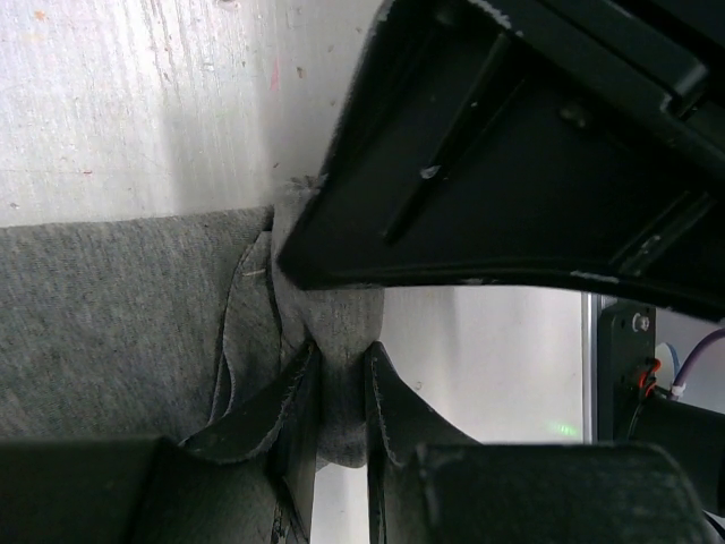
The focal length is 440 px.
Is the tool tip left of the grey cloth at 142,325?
no

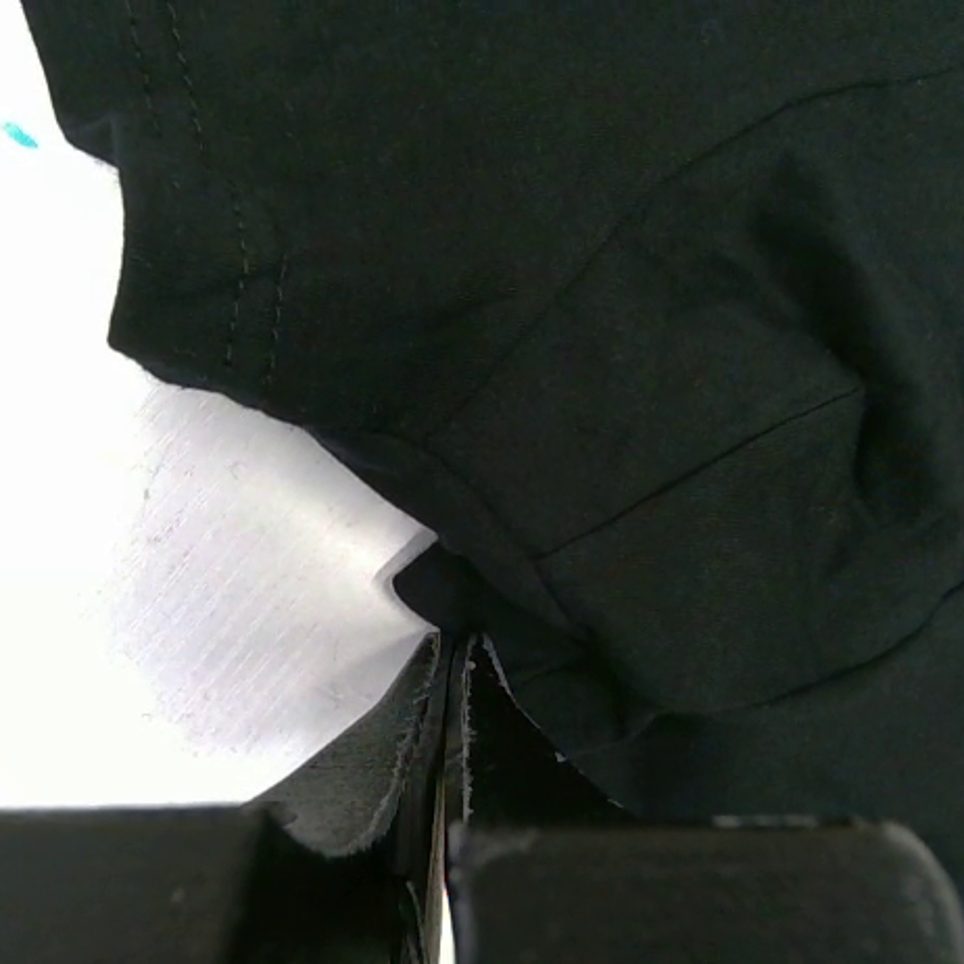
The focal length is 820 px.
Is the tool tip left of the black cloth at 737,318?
yes

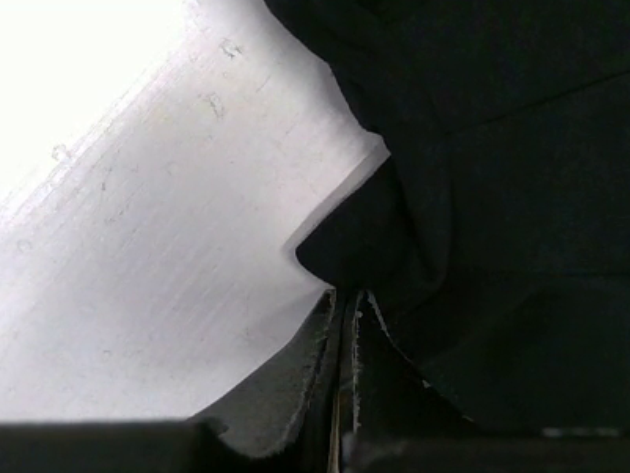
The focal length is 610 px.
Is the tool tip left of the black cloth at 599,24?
yes

